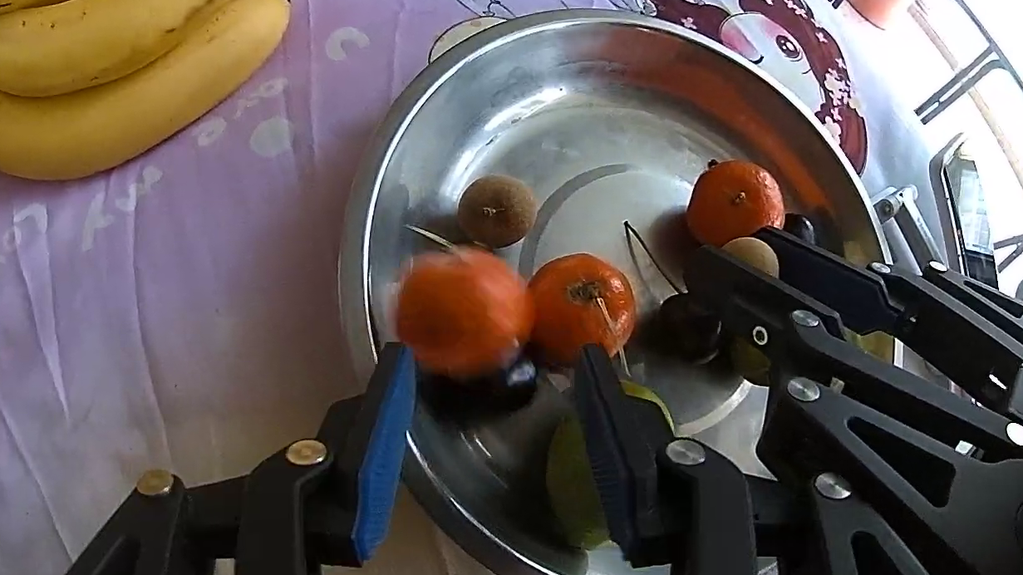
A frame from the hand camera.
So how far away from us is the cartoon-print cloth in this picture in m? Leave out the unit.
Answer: 0.142
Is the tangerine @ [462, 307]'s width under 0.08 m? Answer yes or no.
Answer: yes
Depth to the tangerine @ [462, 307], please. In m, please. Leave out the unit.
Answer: 0.128
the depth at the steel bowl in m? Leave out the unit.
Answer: 0.222
